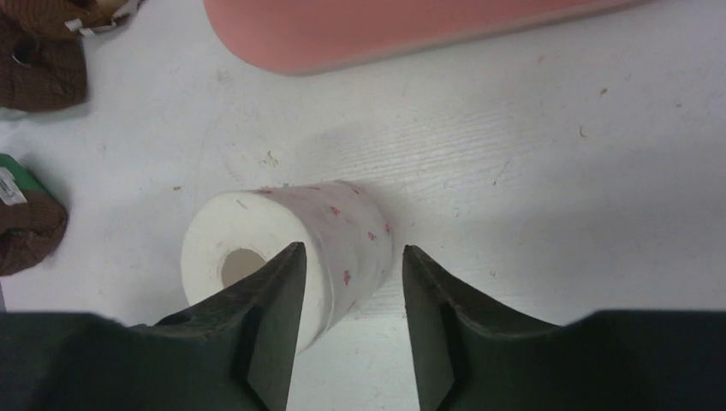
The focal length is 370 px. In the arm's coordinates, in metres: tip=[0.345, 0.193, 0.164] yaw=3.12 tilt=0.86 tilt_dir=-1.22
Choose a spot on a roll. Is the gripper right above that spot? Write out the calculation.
Roll: pixel (248, 223)
Spot straight below the gripper: (435, 212)
Gap right in the image ≈ -0.086 m
Gap up in the image ≈ 0.001 m
Image right, in the arm's axes = (cos(yaw), sin(yaw)) = (cos(3.12), sin(3.12)) = (-1.000, 0.022)
Image up, in the arm's axes = (-sin(yaw), cos(yaw)) = (-0.022, -1.000)
Move = gap right × image right + gap up × image up = -0.086 × (-1.000, 0.022) + 0.001 × (-0.022, -1.000) = (0.086, -0.003) m
New position = tip + move = (0.345, 0.193) + (0.086, -0.003) = (0.431, 0.190) m
Length of the move = √(0.086² + (-0.003)²) = 0.086 m
Lined up (within 0.02 m)? 0.086 ≥ 0.02, so no
